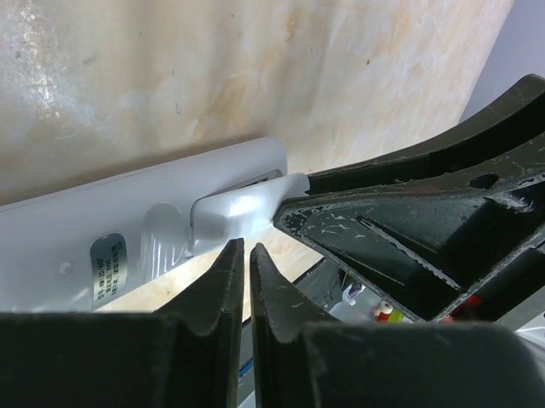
whats closer to the camera point [14, 291] or point [303, 86]
Point [14, 291]

whats closer to the camera point [482, 298] or point [136, 97]
Point [136, 97]

whats closer to the camera point [115, 212] or point [367, 237]
Point [115, 212]

Between point [136, 97] and point [14, 291], what's the distance? Roughly is fine. Write numbers in words.
Seven centimetres

Please verify whether the lens is less than 4 centimetres from point [54, 69]. Yes or no?
No

